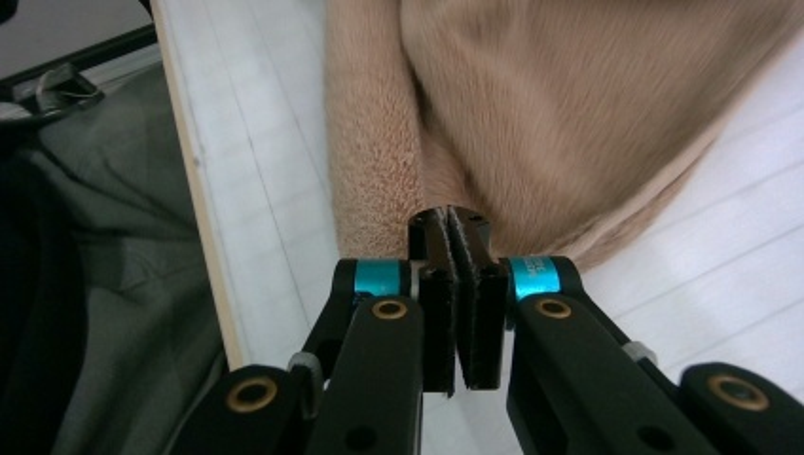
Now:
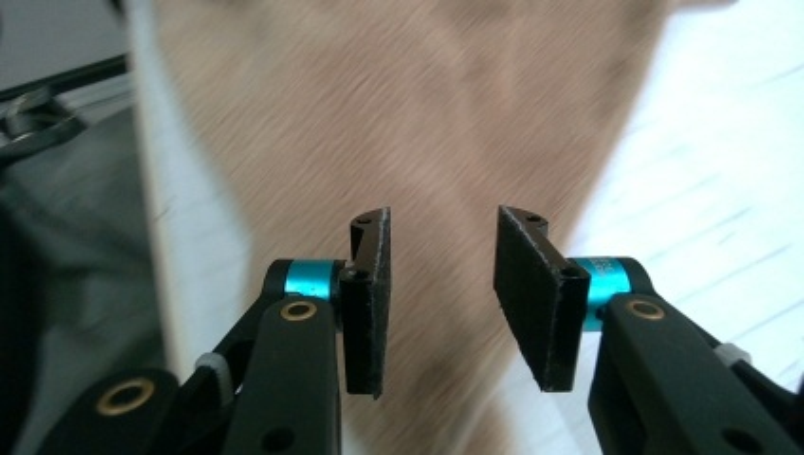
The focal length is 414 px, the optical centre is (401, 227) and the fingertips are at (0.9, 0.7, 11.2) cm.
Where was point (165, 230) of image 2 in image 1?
[203, 177]
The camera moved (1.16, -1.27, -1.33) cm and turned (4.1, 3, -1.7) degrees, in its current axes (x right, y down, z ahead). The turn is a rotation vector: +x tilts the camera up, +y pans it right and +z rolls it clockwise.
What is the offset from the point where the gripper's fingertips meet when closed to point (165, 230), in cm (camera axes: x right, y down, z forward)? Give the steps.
Same point in image 1: (203, 177)
Lens distortion: small
Without the rotation = (203, 177) rotated by (-4.1, -3, 1.7) degrees = (178, 200)
Disparity in y = 200 - 230 = -30 px
Pixels from centre = 200 - 227 = -27 px
Depth = (focal length * move down - pixels from centre * move ahead) / disparity = (414 * (-1.27) - (-27) * (-1.33)) / (-30) = (-525.78 - 35.91) / (-30) = -561.69 / (-30) = 18.7 cm
Right of the camera = (x - centre x) * depth / focal length = (165 - 401) * 18.7 / 414 = -10.7 cm
Down from the camera = (y - centre y) * depth / focal length = (230 - 227) * 18.7 / 414 = 0.1 cm
Offset = (right, down, depth) - fingertips = (-10.7, 0.1, 18.7) - (0.9, 0.7, 11.2) = (-11.6, -0.6, 7.5) cm
Between the fingers? no
